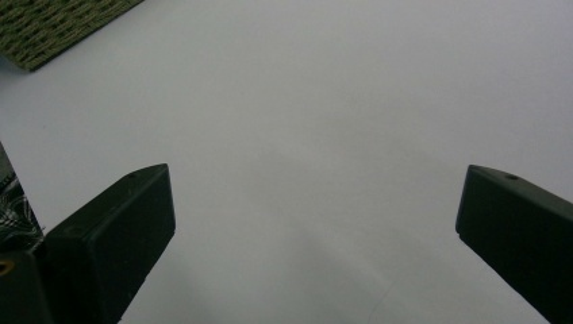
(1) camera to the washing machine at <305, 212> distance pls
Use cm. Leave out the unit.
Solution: Can't see any washing machine.
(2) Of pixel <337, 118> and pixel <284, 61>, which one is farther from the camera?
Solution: pixel <284, 61>
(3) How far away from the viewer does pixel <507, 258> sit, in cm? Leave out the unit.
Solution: 7.6
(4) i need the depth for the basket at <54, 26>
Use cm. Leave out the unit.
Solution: 31.8
